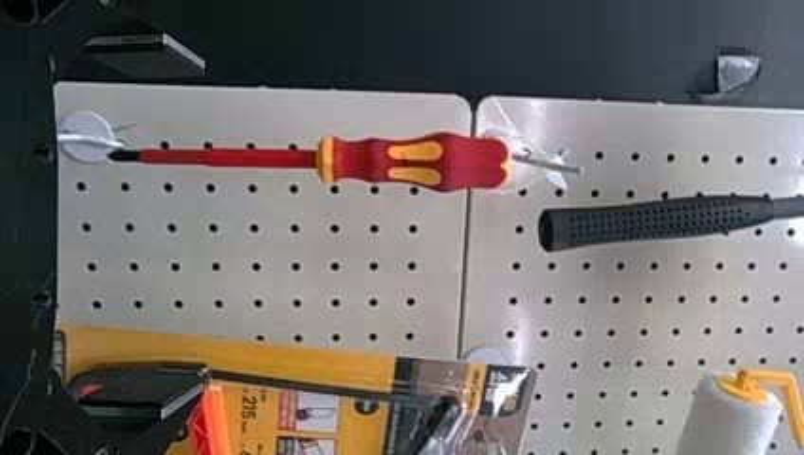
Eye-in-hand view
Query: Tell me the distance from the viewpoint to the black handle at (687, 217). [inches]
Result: 9.3
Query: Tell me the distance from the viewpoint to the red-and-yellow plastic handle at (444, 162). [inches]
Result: 8.0
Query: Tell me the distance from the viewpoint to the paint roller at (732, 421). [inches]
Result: 9.8
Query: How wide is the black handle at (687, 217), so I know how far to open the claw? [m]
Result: 0.021
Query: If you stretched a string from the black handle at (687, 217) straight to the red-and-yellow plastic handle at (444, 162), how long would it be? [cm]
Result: 15.1
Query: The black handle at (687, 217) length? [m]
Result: 0.138
